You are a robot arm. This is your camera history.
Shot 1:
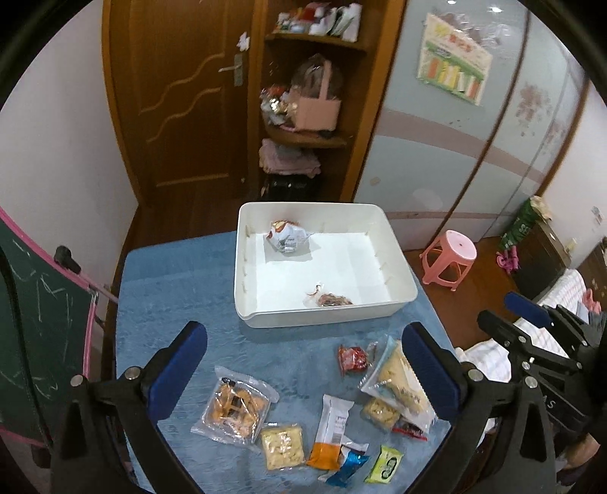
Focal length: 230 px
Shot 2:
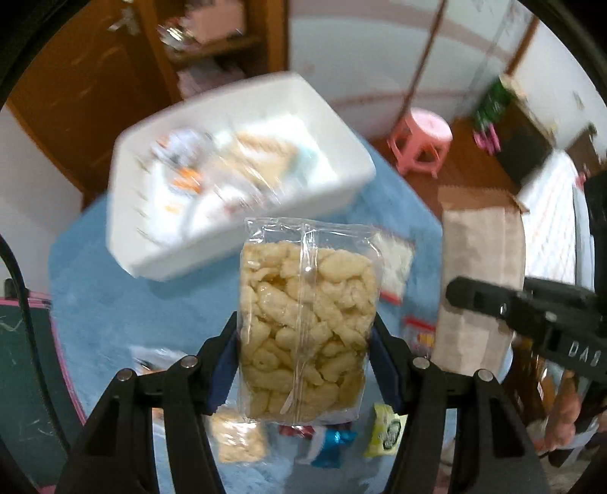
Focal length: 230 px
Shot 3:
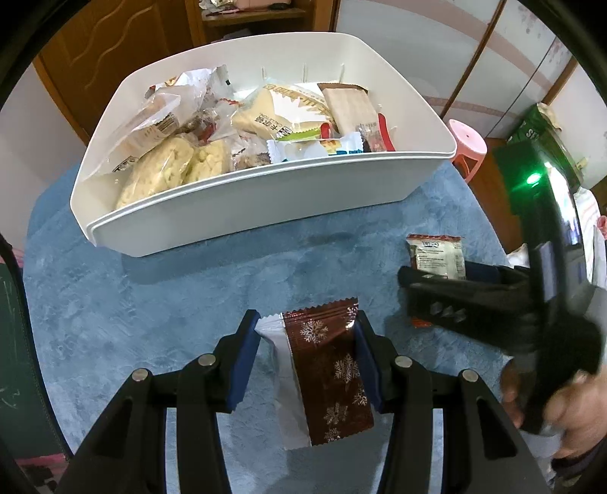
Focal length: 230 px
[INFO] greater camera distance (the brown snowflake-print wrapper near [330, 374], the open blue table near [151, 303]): open blue table
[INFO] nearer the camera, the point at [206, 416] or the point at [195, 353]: point at [206, 416]
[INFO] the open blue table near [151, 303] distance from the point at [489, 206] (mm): 1582
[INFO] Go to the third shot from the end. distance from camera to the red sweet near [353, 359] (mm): 354
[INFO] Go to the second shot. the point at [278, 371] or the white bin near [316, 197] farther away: white bin near [316, 197]
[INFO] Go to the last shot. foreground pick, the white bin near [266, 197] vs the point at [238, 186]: point at [238, 186]
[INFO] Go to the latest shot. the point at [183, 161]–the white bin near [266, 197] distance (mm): 83
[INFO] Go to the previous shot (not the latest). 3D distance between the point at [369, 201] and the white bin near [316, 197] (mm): 114
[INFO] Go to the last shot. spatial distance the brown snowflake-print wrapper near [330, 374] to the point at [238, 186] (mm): 110
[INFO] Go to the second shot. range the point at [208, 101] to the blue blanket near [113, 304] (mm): 332
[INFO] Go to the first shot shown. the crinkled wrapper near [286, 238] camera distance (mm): 462
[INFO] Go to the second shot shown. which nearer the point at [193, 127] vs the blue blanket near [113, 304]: blue blanket near [113, 304]
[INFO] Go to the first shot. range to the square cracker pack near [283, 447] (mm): 258
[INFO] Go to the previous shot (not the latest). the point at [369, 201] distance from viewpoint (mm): 310
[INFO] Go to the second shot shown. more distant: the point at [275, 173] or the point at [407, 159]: point at [407, 159]
